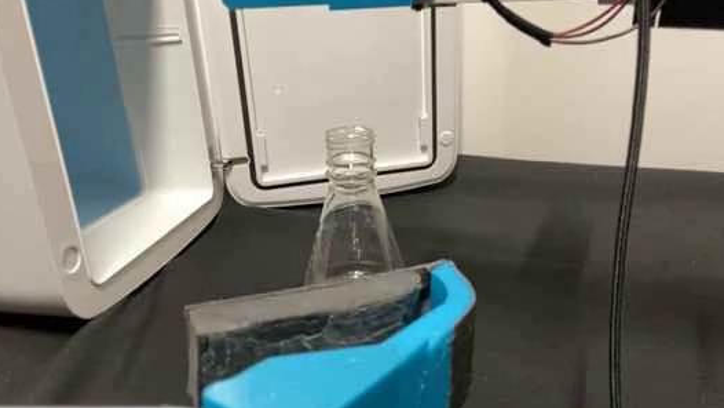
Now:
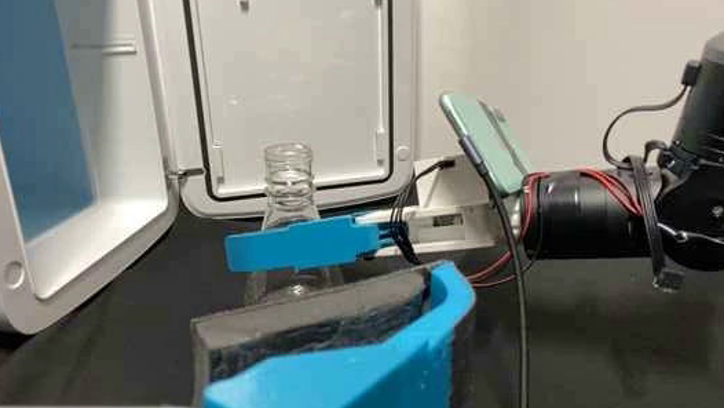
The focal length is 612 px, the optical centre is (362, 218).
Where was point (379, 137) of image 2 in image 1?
[422, 122]
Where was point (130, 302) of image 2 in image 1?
[180, 288]
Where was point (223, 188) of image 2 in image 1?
[267, 176]
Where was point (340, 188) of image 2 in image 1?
[383, 175]
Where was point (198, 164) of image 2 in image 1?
[243, 153]
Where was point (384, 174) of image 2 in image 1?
[428, 160]
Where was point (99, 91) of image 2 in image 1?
[146, 82]
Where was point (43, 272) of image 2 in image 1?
[97, 258]
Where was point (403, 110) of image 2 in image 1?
[447, 95]
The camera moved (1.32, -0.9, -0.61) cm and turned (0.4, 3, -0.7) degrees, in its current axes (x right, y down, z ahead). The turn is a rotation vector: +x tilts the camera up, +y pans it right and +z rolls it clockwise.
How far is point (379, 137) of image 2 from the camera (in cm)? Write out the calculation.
Same point in image 1: (422, 122)
Lens distortion: small
Corrected for the turn = (422, 122) rotated by (-0.4, -3, 0.7) degrees = (391, 127)
Parallax in x = 391 − 379 = 12 px
Pixels from centre = 391 − 362 = 29 px
Depth = (focal length × move right − pixels from centre × move ahead) ÷ parallax = (612 × 1.32 − 29 × (-0.61)) ÷ 12 = (807.84 − (-17.69)) ÷ 12 = 825.53 ÷ 12 = 68.8 cm
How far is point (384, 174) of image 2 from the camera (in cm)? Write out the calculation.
Same point in image 1: (428, 160)
Lens distortion: small
Corrected for the turn = (428, 160) rotated by (-0.4, -3, 0.7) degrees = (396, 165)
Parallax in x = 396 − 384 = 12 px
Pixels from centre = 396 − 362 = 34 px
Depth = (focal length × move right − pixels from centre × move ahead) ÷ parallax = (612 × 1.32 − 34 × (-0.61)) ÷ 12 = (807.84 − (-20.74)) ÷ 12 = 828.58 ÷ 12 = 69.0 cm
